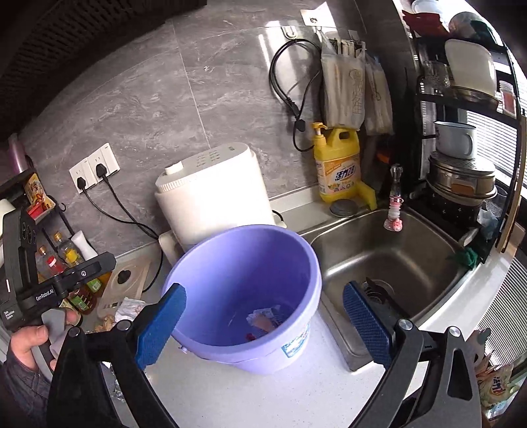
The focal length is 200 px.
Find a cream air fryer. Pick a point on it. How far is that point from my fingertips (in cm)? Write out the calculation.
Where the fingertips would meet: at (265, 281), depth ≈ 12.9 cm
Cream air fryer: at (210, 197), depth ≈ 31.8 cm
Ahead = object depth - fingertip depth = 31.8 - 12.9 = 18.9 cm
Right of the fingertips ≈ -8.6 cm
Down from the fingertips ≈ -8.2 cm
Straight-line distance = √(ahead² + right² + down²) = √(18.9² + (-8.6)² + (-8.2)²) = 22.3 cm
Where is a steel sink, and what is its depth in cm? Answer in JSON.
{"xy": [378, 250], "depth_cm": 57.2}
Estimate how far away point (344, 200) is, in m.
0.56
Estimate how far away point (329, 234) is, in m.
0.52
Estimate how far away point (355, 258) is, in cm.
57.7
